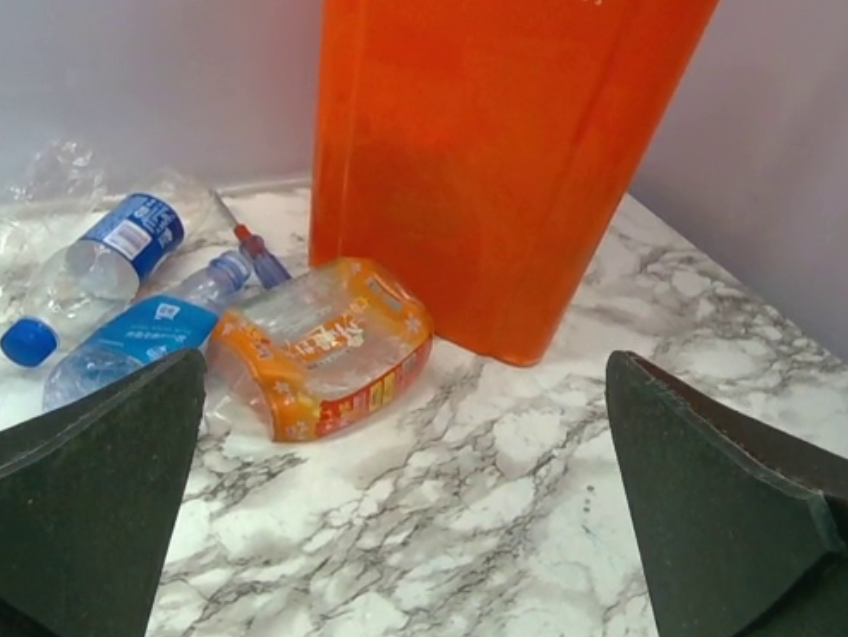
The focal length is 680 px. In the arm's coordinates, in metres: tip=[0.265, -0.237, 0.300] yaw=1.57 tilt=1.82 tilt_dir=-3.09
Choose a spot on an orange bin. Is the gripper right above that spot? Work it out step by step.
Orange bin: at (519, 6)
Going straight down, the gripper lands: below the image
Offset right in the image ≈ 0.057 m
Offset up in the image ≈ 0.320 m
Image right, in the arm's axes = (cos(yaw), sin(yaw)) = (cos(1.57), sin(1.57)) = (0.001, 1.000)
Image up, in the arm's axes = (-sin(yaw), cos(yaw)) = (-1.000, 0.001)
Move = offset right × image right + offset up × image up = 0.057 × (0.001, 1.000) + 0.320 × (-1.000, 0.001) = (-0.320, 0.057) m
Goal = tip + move = (0.265, -0.237) + (-0.320, 0.057) = (-0.055, -0.180) m
Distance to move = √((-0.320)² + 0.057²) = 0.325 m
Lined up (within 0.02 m)? 0.325 ≥ 0.02, so no
